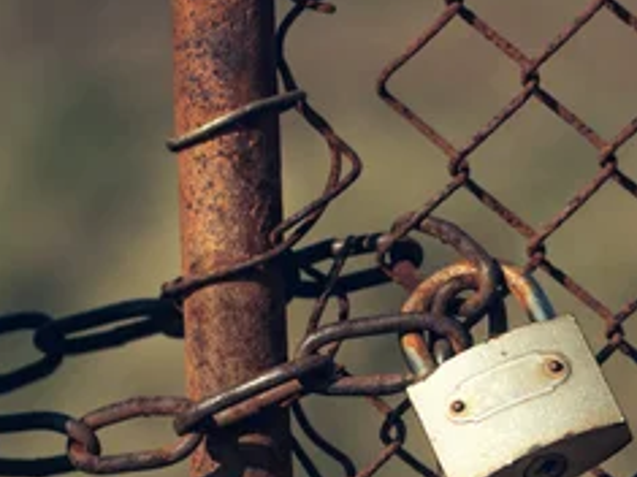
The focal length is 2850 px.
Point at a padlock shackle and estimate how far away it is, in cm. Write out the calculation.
Position in the image: (467, 275)
Edge pixels: (402, 337), (535, 280)
Size in pixels = √((535 - 402)² + (337 - 280)²) = 145 px
True size ≈ 4.2 cm
Distance = focal length · true size / size in pixels = 2850 · 4.2 / 145 = 82.6 cm
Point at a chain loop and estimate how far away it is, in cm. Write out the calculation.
Position in the image: (128, 413)
Edge pixels: (69, 448), (204, 434)
Size in pixels = √((204 - 69)² + (448 - 434)²) = 136 px
True size ≈ 4.0 cm
Distance = focal length · true size / size in pixels = 2850 · 4.0 / 136 = 83.8 cm
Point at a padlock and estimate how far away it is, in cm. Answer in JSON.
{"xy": [513, 402], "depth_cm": 78.3}
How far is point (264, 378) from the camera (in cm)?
81.5
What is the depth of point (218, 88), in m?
0.82
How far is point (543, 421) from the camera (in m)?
0.78
